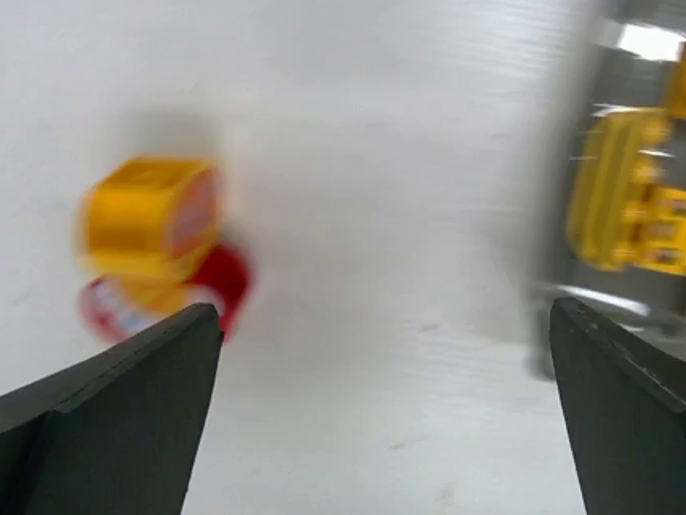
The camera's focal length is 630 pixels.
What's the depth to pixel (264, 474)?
32.1 cm
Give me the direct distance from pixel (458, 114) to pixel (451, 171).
2.5 cm
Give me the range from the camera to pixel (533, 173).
26.3 cm
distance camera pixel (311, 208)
28.2 cm
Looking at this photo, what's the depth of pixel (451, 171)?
26.8 cm
